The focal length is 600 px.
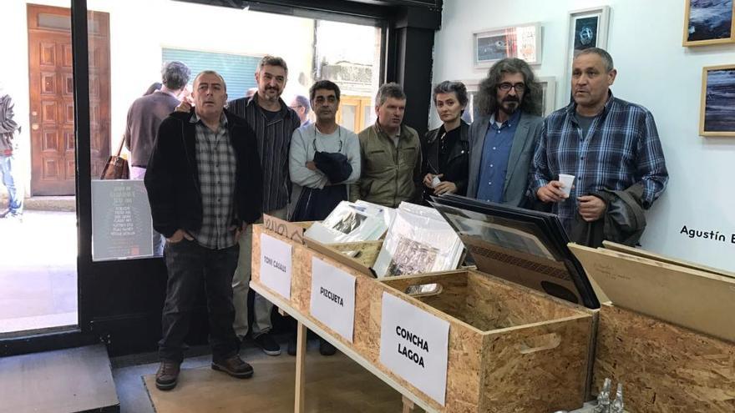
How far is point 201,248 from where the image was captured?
2.87 m

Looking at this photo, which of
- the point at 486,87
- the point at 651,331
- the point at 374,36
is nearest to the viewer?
the point at 651,331

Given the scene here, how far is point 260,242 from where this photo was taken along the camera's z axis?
2.19 metres

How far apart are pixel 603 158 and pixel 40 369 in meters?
2.64

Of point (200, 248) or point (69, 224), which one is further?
point (69, 224)

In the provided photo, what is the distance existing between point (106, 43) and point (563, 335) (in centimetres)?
265

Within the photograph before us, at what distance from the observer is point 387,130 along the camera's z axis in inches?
123

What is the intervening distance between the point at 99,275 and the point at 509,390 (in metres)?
2.50

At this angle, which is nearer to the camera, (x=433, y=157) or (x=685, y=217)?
(x=685, y=217)

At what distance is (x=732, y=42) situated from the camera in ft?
6.96

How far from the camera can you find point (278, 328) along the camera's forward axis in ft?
11.6

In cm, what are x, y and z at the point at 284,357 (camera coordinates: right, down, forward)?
(-46, 83, 327)

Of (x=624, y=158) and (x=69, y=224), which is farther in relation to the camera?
(x=69, y=224)

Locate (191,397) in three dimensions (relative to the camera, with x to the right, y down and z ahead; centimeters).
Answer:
(-81, 89, 276)

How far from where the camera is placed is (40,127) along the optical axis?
455cm

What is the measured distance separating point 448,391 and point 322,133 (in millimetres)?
2054

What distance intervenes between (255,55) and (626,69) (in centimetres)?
194

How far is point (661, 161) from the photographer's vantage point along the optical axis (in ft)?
7.42

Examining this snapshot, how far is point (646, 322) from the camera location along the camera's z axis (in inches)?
47.8

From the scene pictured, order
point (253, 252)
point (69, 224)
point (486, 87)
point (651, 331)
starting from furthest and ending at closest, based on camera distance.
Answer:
1. point (69, 224)
2. point (486, 87)
3. point (253, 252)
4. point (651, 331)

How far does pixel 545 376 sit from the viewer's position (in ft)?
4.04

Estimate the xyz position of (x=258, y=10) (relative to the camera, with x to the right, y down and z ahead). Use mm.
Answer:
(-610, -1099, 3338)

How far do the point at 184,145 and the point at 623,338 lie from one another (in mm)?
2095
